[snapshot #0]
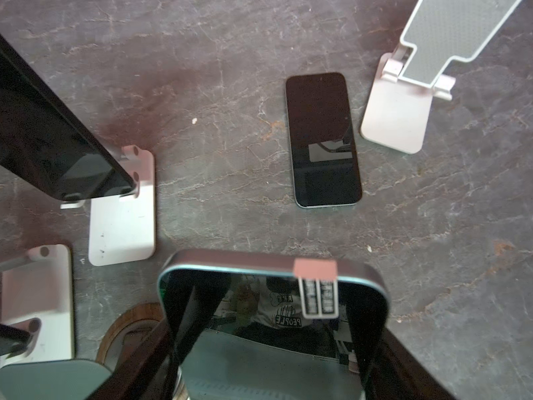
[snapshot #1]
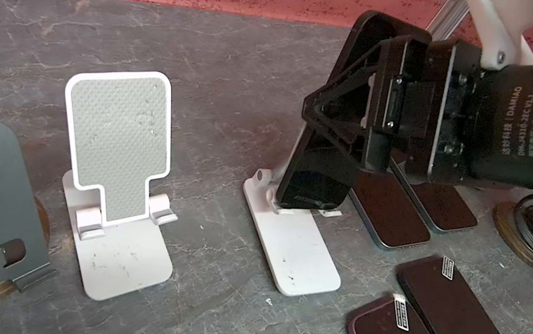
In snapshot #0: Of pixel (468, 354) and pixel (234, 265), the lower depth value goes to pixel (234, 265).
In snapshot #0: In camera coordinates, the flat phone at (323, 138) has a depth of 243 millimetres.
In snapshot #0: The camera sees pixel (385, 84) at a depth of 255 millimetres.
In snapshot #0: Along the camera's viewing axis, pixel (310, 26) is 286 millimetres out.
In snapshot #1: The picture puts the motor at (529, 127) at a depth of 181 millimetres.
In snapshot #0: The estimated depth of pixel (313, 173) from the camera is 237 millimetres.
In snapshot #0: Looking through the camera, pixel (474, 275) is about 220 millimetres away.
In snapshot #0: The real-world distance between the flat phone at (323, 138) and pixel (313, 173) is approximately 39 millimetres.
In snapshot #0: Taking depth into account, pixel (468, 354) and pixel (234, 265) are 261 millimetres apart.
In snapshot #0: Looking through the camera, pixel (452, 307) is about 215 millimetres away.
